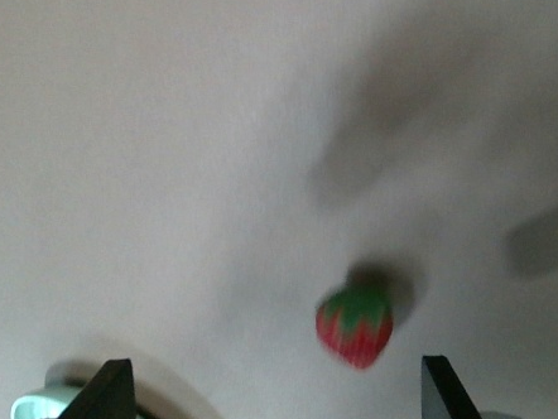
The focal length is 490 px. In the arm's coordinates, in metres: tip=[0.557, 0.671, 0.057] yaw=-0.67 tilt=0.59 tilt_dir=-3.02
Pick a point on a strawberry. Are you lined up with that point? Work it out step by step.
Strawberry: pixel (354, 318)
Going straight down, the gripper lands at: (319, 301)
Error right in the picture ~ 0.017 m
Error up in the picture ~ 0.002 m
Picture right, in the arm's axes = (cos(yaw), sin(yaw)) = (cos(-0.67), sin(-0.67)) = (0.784, -0.621)
Picture up, in the arm's axes = (-sin(yaw), cos(yaw)) = (0.621, 0.784)
Move = error right * picture right + error up * picture up = 0.017 * (0.784, -0.621) + 0.002 * (0.621, 0.784) = (0.015, -0.009) m
Target = tip + move = (0.557, 0.671) + (0.015, -0.009) = (0.572, 0.662) m
Length of the move = sqrt(0.015**2 + (-0.009)**2) = 0.017 m
Lined up (within 0.02 m)? 0.017 < 0.02, so yes
